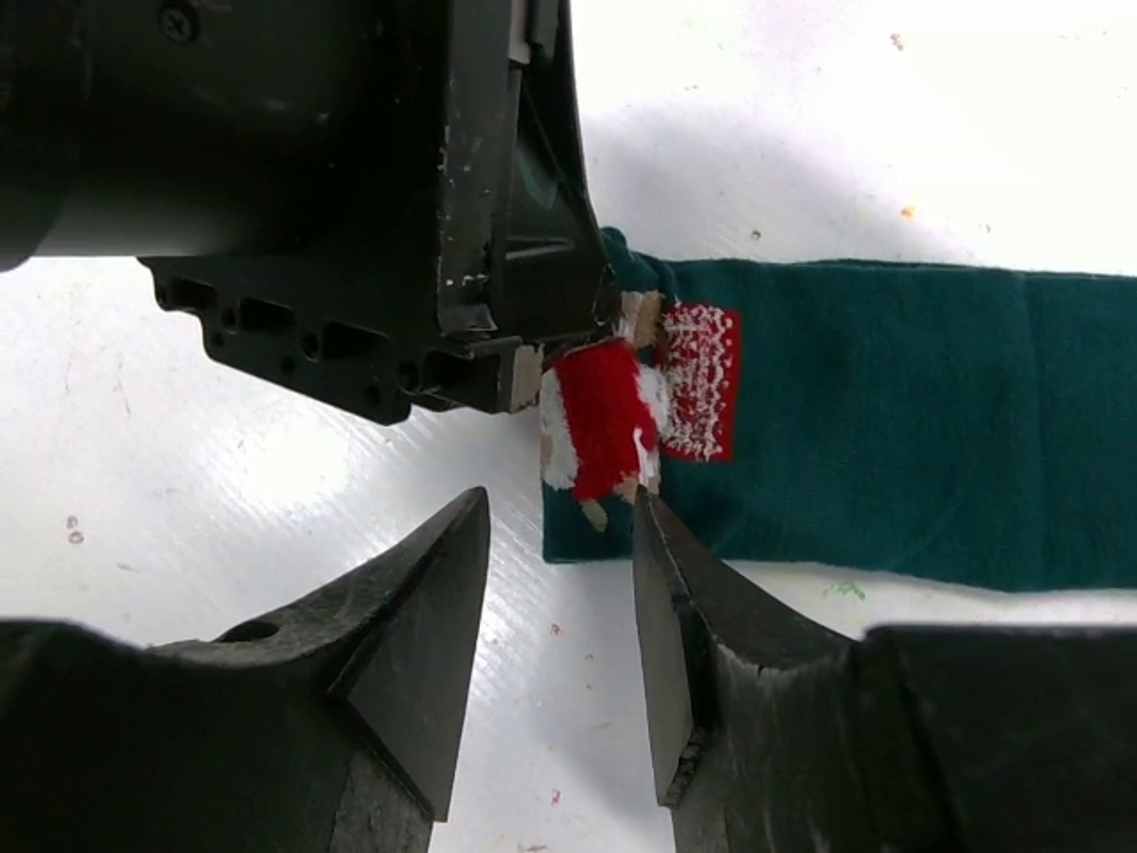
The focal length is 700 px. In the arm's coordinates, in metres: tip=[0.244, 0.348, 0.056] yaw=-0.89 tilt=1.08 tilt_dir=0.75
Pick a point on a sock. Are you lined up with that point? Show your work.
Sock: at (906, 418)
Where the gripper would land if lowered vertically: (576, 518)
Gap right in the image: about 0.085 m
Gap up in the image: about 0.025 m
Image right, in the arm's axes = (cos(yaw), sin(yaw)) = (cos(-0.89), sin(-0.89)) = (0.629, -0.777)
Image up, in the arm's axes = (-sin(yaw), cos(yaw)) = (0.777, 0.629)
Move = gap right * image right + gap up * image up = 0.085 * (0.629, -0.777) + 0.025 * (0.777, 0.629) = (0.073, -0.050) m
Target = tip + move = (0.244, 0.348) + (0.073, -0.050) = (0.317, 0.298) m
Distance to move = sqrt(0.073^2 + (-0.050)^2) = 0.088 m
Lined up (within 0.02 m)? 0.088 >= 0.02, so no
